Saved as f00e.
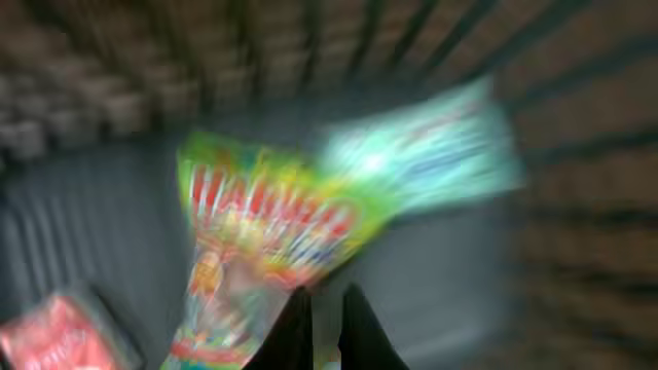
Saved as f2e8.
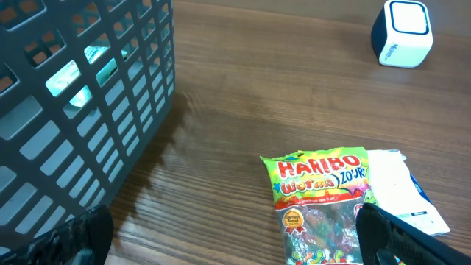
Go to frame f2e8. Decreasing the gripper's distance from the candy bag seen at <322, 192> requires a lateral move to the right.
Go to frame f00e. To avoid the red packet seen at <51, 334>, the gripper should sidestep right.
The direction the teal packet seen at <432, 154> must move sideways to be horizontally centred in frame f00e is left.
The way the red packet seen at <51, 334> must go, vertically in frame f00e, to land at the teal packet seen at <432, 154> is up.
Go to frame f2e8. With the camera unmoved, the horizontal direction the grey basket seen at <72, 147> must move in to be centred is right.
